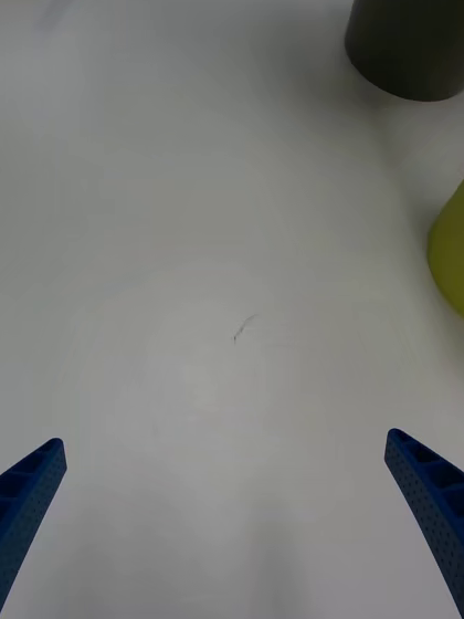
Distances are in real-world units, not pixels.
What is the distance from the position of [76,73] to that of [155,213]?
0.193 meters

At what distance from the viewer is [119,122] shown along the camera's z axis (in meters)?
0.433

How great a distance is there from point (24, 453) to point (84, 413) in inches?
1.83

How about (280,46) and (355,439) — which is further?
(280,46)

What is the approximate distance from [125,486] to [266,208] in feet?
0.891

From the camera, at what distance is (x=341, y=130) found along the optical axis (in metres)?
0.481

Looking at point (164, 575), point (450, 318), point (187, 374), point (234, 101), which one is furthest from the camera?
point (234, 101)

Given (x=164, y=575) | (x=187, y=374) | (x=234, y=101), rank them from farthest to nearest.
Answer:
(x=234, y=101), (x=187, y=374), (x=164, y=575)

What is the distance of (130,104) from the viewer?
0.445 meters

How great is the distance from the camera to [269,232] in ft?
1.325

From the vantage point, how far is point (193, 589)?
0.274 m

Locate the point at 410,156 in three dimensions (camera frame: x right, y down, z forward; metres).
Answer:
(0.195, -0.167, 0.481)

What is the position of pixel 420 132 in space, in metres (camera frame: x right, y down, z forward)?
(0.214, -0.202, 0.501)

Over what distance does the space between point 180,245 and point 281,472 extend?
0.671ft

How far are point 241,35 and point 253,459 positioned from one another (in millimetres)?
480

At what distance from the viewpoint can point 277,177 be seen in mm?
436

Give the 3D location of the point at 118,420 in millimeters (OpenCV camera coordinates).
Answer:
(-82, 81, 311)

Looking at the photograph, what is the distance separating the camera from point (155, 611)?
266 mm

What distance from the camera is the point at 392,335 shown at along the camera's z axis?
381mm

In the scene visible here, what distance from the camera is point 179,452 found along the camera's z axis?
1.011 feet

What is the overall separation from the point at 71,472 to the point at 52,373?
74 mm

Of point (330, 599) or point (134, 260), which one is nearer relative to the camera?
point (330, 599)
